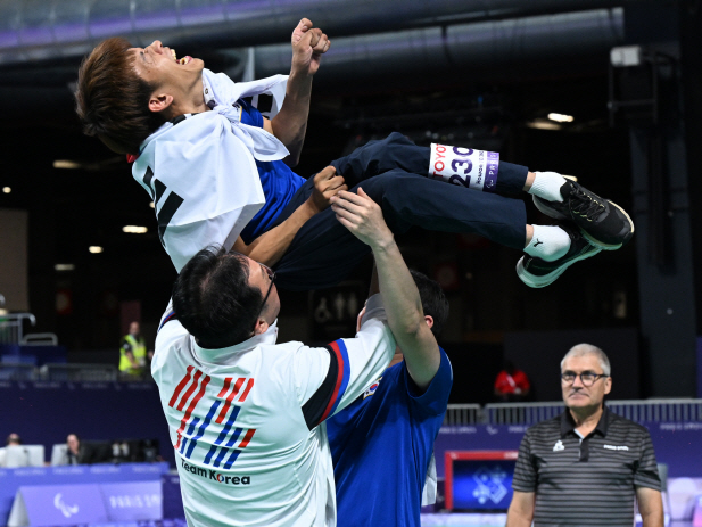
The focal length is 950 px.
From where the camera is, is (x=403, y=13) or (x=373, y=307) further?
(x=403, y=13)

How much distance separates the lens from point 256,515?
257cm

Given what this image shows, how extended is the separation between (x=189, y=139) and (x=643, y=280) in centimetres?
1302

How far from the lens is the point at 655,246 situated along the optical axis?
14.4m

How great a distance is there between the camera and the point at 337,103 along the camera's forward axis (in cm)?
2254

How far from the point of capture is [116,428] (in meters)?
16.3

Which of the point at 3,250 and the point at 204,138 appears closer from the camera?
the point at 204,138

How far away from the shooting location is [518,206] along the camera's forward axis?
2.91 metres

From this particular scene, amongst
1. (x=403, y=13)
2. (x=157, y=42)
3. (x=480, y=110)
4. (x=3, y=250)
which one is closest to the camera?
(x=157, y=42)

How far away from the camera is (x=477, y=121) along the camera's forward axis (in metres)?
15.9

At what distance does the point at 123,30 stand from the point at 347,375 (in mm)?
11176

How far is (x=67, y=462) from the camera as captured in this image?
11978mm

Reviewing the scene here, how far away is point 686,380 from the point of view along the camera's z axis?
1461cm

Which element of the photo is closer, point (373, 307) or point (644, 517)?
point (373, 307)

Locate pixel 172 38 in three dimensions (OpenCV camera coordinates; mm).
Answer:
(-2409, -3038, 12773)

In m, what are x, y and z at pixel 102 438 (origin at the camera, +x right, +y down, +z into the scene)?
(-4.22, 2.98, 16.10)

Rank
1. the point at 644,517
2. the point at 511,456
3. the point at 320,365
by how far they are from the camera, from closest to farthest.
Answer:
the point at 320,365 → the point at 644,517 → the point at 511,456

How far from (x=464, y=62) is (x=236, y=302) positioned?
42.4 feet

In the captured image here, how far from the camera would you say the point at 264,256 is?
290 cm

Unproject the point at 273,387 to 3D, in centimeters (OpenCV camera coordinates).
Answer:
(-20, 32, 249)

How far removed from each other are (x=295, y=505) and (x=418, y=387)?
508 millimetres

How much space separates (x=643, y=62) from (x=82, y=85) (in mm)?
12107

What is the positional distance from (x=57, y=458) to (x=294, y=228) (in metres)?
10.2
